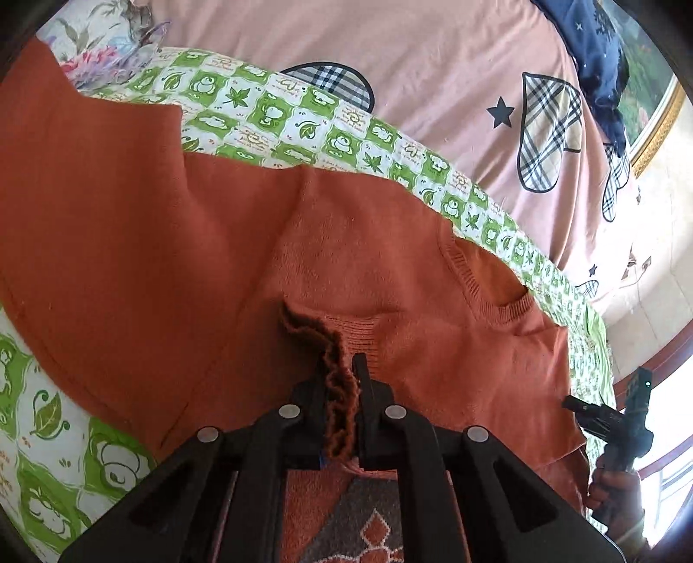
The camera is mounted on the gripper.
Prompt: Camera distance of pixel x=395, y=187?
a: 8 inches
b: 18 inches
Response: a

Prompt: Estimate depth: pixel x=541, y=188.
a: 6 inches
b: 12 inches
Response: b

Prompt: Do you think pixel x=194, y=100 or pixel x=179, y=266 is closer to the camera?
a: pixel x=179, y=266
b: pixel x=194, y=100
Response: a

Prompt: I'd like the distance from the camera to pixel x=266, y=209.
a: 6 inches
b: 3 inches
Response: a

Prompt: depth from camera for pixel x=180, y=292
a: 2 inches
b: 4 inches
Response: b

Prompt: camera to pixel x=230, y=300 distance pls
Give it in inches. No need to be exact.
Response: 5 inches

